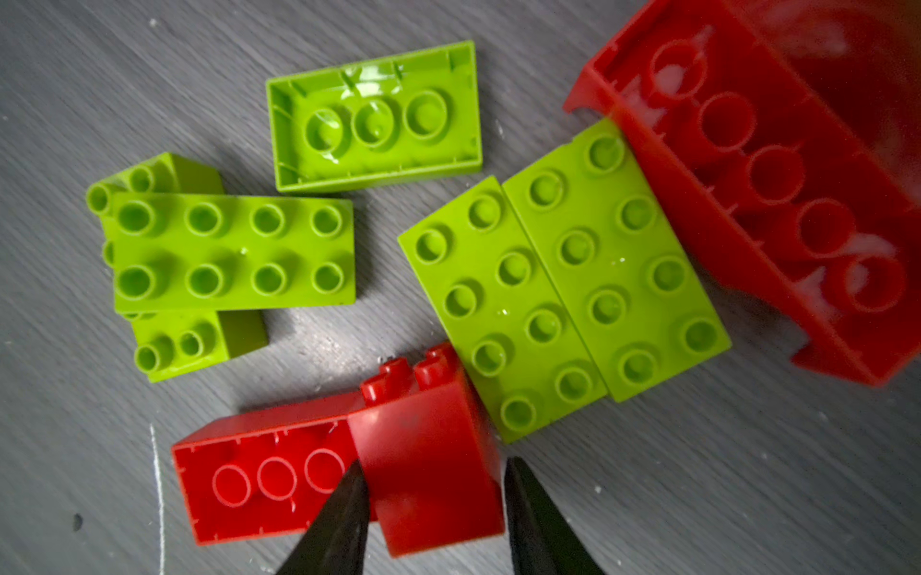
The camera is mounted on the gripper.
Input: If the image were spun half a turn in its own plane, would the longer upturned red brick @ [264, 478] lie to the right or left of the small red brick @ [429, 462]?
Output: right
Input: From the camera's view, to catch the small red brick @ [429, 462] before it topples sideways into the longer upturned red brick @ [264, 478], put the support on its left or right side?
Output: left
